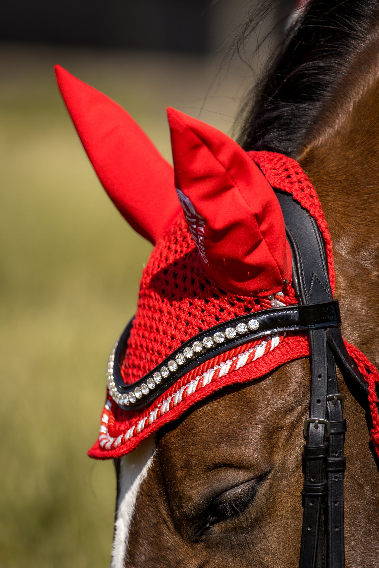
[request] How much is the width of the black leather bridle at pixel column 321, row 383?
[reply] ~0.217 m.
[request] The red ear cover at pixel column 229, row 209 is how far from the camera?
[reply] ~0.663 m.
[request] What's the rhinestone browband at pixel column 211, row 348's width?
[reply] ~0.025 m.
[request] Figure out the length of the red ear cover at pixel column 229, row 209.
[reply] ~0.174 m.
